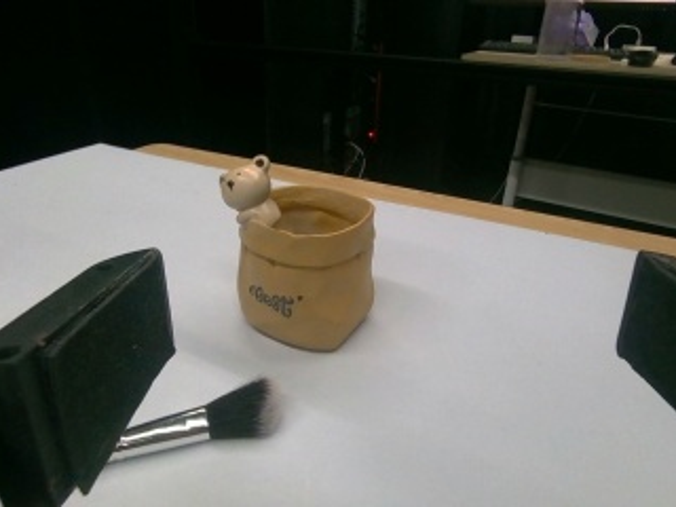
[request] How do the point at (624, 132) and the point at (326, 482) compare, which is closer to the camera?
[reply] The point at (326, 482).
